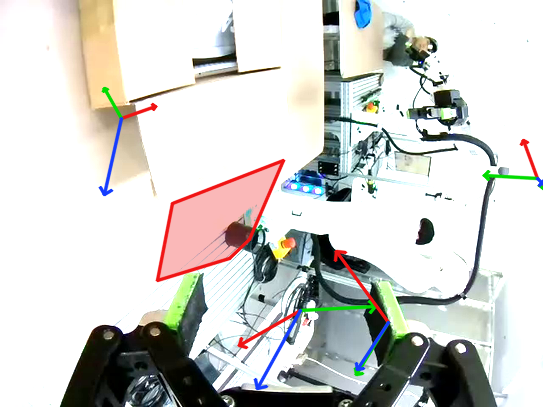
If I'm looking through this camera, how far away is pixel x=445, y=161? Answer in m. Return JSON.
{"result_m": 3.09}
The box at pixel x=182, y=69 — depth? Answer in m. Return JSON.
{"result_m": 0.36}
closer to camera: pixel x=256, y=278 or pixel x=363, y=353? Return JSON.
{"result": "pixel x=256, y=278"}
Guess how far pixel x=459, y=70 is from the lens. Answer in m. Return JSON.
{"result_m": 2.38}
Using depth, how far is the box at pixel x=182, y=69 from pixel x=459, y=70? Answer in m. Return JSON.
{"result_m": 3.03}
